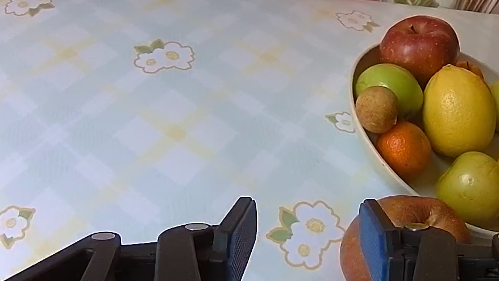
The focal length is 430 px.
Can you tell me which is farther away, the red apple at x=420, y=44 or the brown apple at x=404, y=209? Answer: The red apple.
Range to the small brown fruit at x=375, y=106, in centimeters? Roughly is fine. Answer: Maybe 25 centimeters.
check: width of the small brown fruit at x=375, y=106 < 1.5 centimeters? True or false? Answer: false
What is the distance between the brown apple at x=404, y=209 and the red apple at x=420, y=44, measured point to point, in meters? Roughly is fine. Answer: Around 0.15 meters, point to point.
